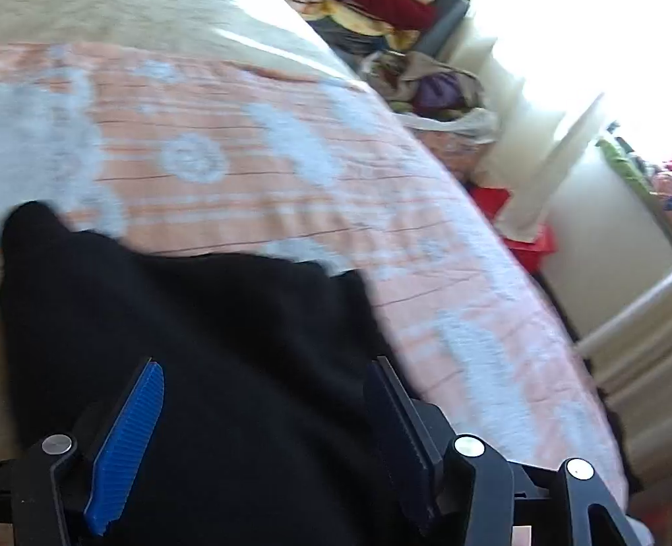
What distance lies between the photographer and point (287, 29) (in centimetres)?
71.7

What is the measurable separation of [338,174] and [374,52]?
1326 mm

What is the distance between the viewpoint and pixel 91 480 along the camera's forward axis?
0.191 ft

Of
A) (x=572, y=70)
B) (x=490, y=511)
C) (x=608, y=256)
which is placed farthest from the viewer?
(x=608, y=256)

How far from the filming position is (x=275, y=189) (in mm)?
350

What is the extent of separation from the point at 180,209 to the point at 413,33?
166.5cm

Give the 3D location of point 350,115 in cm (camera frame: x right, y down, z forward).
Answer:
(2.6, -22.1, 54.5)

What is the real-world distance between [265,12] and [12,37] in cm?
56.2

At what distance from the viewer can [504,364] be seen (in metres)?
0.362

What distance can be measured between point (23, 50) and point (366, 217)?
0.425m

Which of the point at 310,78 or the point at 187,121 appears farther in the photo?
the point at 310,78

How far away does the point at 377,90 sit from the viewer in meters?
1.353

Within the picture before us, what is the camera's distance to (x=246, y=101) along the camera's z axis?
1.432 feet

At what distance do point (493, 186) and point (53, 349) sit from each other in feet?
5.316

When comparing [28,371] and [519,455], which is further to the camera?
[519,455]

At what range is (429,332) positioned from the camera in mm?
335

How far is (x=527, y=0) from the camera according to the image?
128.4 centimetres

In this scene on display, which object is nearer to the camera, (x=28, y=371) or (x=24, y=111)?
(x=28, y=371)

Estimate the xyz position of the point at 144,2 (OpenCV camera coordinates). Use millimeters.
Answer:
(-306, -472, 528)

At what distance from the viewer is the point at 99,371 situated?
139 mm

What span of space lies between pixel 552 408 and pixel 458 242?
0.216 metres

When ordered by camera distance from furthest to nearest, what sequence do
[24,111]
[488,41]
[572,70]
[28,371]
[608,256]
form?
[488,41], [608,256], [572,70], [24,111], [28,371]

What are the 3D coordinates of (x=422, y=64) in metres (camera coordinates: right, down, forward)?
(0.365, -0.794, 1.411)
